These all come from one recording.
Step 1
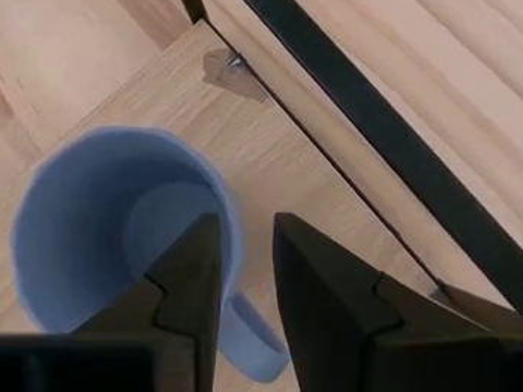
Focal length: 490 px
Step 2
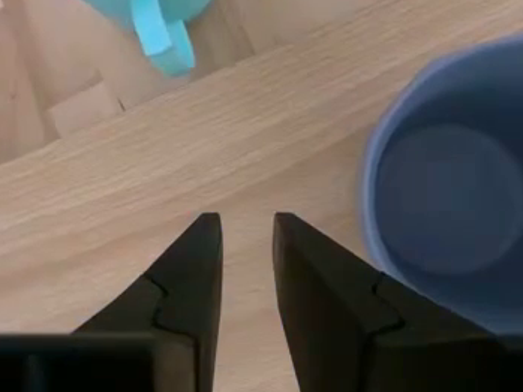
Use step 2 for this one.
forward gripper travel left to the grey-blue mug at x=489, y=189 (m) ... 0.090
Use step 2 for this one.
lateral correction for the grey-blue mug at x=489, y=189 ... right
